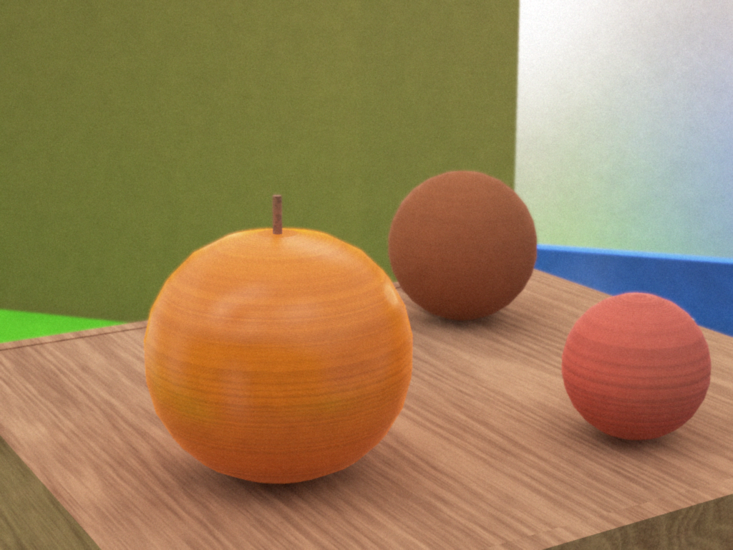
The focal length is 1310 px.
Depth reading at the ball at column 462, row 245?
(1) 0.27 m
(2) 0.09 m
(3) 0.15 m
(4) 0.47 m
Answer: (4)
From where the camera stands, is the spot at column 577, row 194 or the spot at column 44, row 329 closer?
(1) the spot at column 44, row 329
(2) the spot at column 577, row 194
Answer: (2)
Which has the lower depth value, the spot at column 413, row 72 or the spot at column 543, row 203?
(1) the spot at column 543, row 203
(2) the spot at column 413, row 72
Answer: (1)
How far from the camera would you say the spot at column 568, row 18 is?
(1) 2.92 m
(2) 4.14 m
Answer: (1)
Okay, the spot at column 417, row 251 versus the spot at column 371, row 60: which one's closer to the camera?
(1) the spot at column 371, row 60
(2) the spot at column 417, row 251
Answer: (2)
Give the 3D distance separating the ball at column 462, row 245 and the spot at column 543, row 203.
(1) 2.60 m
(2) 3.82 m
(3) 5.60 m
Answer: (1)
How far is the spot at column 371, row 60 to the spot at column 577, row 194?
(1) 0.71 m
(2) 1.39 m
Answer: (2)
